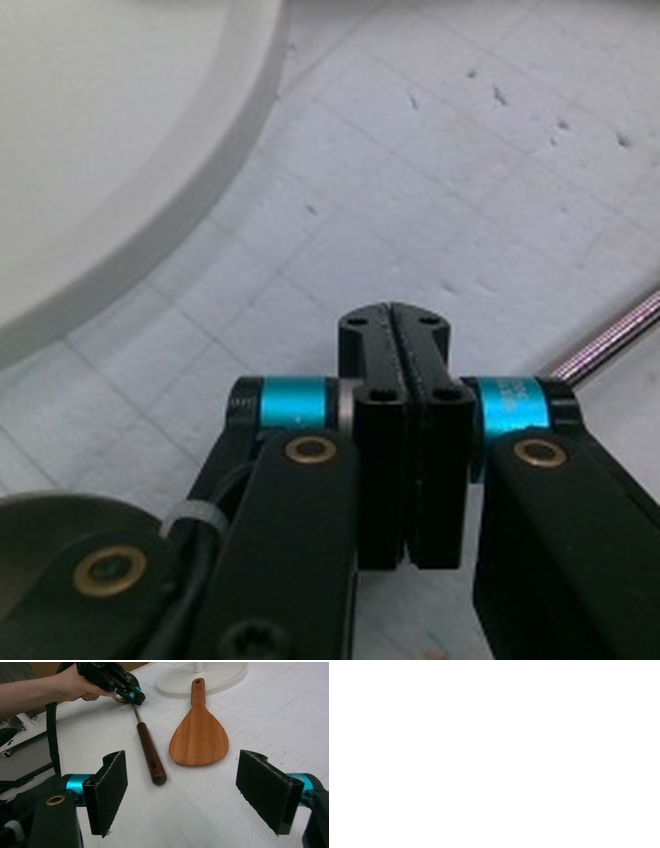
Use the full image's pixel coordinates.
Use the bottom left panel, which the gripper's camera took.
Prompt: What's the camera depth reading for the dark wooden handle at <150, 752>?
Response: ~21.9 cm

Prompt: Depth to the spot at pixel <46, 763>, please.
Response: ~148.6 cm

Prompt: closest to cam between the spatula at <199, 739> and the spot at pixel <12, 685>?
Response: the spatula at <199, 739>

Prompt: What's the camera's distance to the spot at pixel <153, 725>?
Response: ~29.2 cm

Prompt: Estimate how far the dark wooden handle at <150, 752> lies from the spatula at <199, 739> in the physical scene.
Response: ~6.7 cm

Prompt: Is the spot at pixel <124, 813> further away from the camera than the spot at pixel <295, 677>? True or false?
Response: false

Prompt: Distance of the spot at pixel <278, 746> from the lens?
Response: ~19.1 cm

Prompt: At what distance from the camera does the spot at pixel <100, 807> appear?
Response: ~7.0 cm

